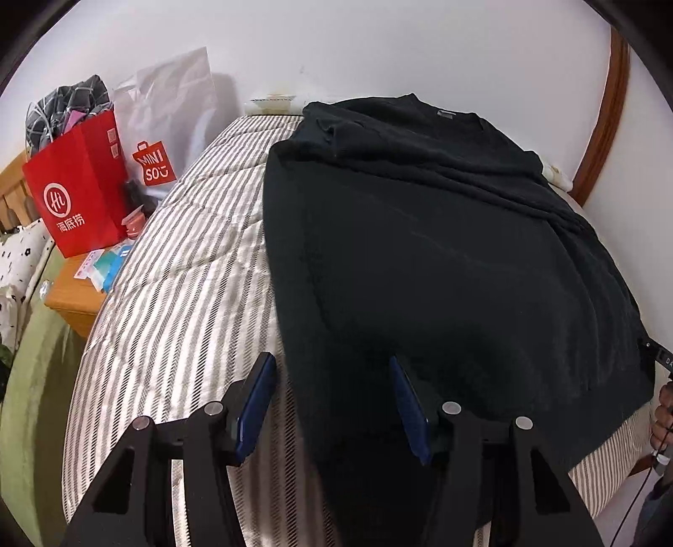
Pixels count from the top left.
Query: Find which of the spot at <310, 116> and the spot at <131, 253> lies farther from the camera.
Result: spot at <310, 116>
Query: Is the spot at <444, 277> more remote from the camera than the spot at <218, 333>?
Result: yes
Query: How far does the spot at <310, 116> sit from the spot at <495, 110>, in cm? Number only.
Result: 44.7
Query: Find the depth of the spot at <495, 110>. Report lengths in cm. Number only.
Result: 39.4
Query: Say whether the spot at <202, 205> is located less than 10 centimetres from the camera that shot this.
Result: no
